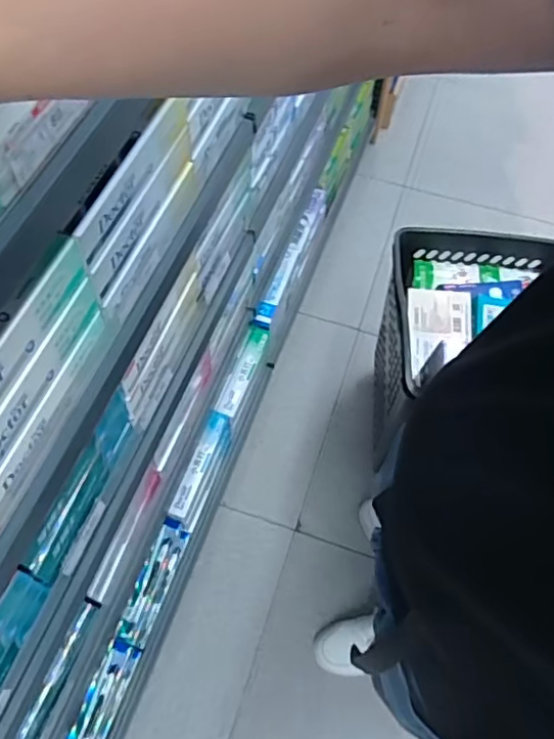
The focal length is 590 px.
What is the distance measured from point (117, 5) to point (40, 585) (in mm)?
649

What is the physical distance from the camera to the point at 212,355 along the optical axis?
3.877ft

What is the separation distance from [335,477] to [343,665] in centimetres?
41.9

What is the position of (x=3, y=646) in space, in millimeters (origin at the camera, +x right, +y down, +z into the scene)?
(-313, 317, 674)

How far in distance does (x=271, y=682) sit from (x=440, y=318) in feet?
2.656

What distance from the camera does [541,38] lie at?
270 millimetres

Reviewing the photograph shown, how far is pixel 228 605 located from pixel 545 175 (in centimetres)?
154.6

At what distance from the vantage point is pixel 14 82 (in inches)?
11.24

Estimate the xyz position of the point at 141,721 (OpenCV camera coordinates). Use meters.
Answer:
(-0.266, 0.690, 1.156)

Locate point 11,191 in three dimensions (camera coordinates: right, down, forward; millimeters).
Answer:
(-192, -128, 425)

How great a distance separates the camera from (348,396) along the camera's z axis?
155.4cm

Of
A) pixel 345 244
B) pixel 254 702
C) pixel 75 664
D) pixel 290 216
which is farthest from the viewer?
pixel 345 244

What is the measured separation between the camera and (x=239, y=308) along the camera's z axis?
124.9 centimetres

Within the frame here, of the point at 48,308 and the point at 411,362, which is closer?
the point at 48,308

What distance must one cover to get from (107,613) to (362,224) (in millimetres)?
1299

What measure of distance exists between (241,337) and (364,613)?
0.650m

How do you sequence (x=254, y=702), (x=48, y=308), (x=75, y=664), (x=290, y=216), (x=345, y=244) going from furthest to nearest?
(x=345, y=244)
(x=290, y=216)
(x=254, y=702)
(x=75, y=664)
(x=48, y=308)

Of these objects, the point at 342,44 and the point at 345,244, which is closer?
the point at 342,44

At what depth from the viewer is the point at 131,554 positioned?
1.024 metres

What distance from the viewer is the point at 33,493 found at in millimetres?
603

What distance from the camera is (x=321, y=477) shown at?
1443mm

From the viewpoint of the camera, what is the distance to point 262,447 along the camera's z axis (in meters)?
1.451

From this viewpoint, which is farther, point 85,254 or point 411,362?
point 411,362
